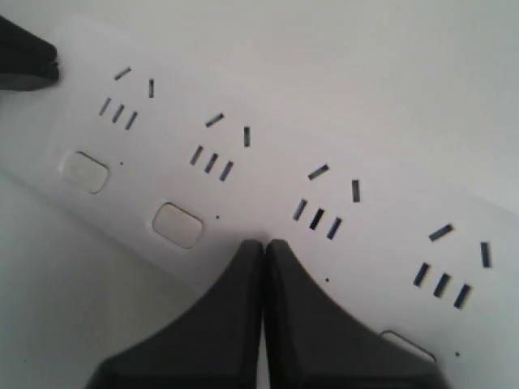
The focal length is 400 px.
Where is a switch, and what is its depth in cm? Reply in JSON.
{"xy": [173, 223], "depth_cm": 13.9}
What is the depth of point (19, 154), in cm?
15.3
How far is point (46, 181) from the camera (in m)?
0.149
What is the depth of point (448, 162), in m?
0.131
